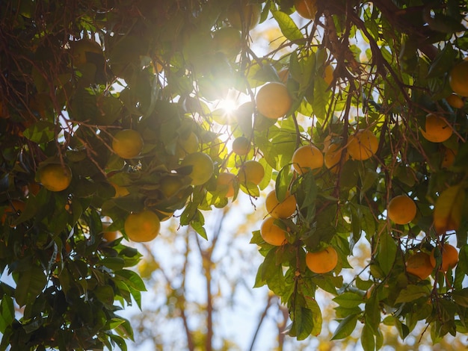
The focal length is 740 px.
1. How far does the camera sit from point (431, 298), in feet? Just the number.
5.6
2. What's the z-distance of the citrus leaf @ (448, 209) from the camera, in feet? Just the number.
3.7
3. I'd like to know the distance between the green leaf @ (386, 252) and the citrus leaf @ (448, 209). Measure in feet. Just the number.
1.9
4. Using depth, how far is point (459, 193) from the ripe orange @ (273, 100), in feet? Just the number.
1.6
5. What distance is the ripe orange @ (273, 100) from the camera at, in feet? Just the number.
4.9
6. How far is it from point (406, 1) over to point (431, 298), in feet? Just the number.
2.2
7. Is point (406, 1) farther from the camera than point (459, 193)?
Yes
8. For my depth test, please say which of point (173, 202) and the green leaf @ (386, 252) is the farther object.
green leaf @ (386, 252)
